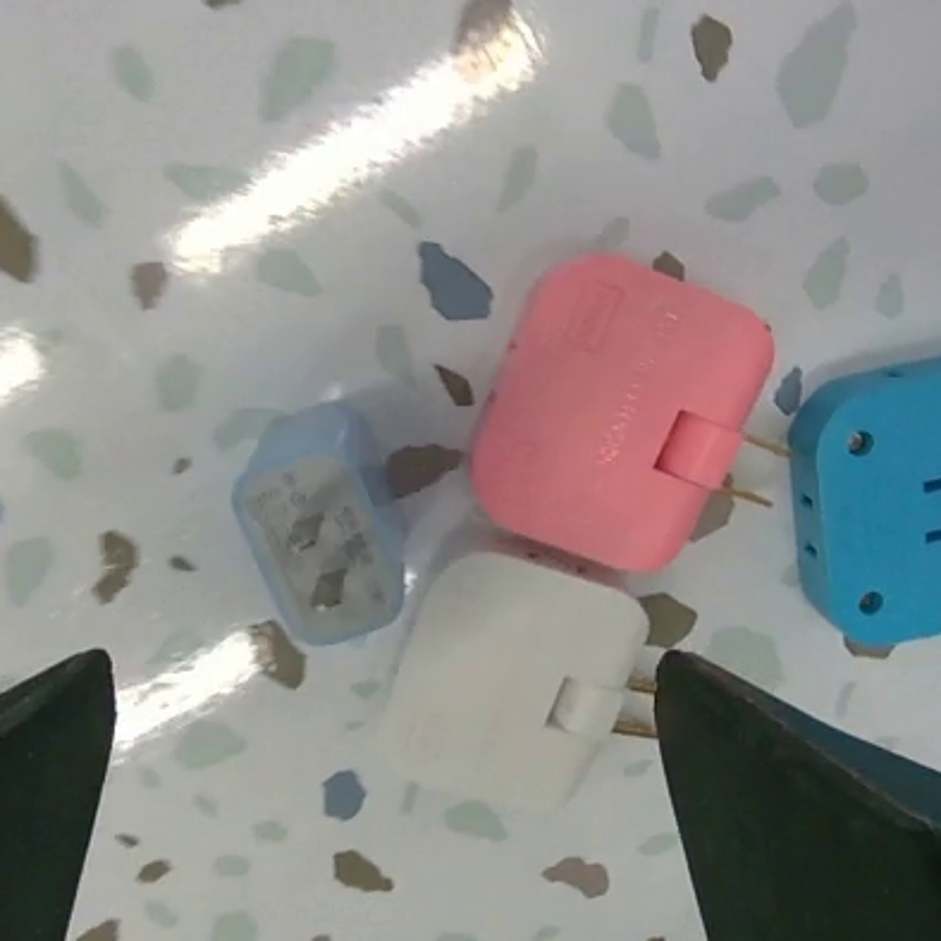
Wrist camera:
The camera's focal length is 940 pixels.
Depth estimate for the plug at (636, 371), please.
Its depth is about 8.1 inches.
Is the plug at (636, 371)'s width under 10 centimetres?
Yep.
